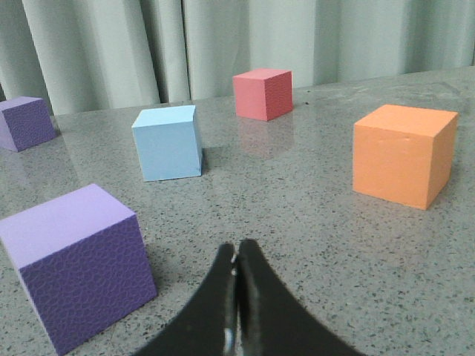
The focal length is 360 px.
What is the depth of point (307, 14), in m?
0.638
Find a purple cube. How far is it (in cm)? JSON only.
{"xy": [78, 261], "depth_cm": 18.9}
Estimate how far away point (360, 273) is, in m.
0.229
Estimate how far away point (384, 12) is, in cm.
65.5
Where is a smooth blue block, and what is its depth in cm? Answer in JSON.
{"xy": [168, 142], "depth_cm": 36.3}
